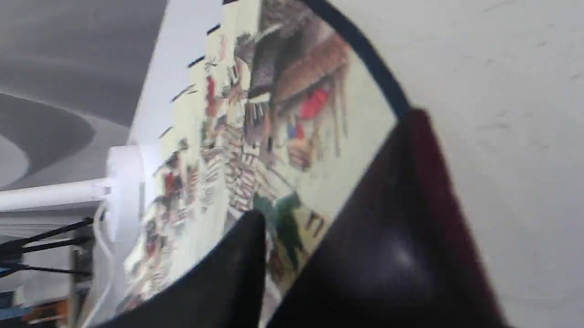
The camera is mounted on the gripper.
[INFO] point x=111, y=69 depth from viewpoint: 1.68 m
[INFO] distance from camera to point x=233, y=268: 0.08 m
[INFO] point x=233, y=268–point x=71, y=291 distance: 2.84 m
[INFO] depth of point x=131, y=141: 0.67 m
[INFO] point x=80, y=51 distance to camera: 1.55 m
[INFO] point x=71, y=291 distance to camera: 2.44 m
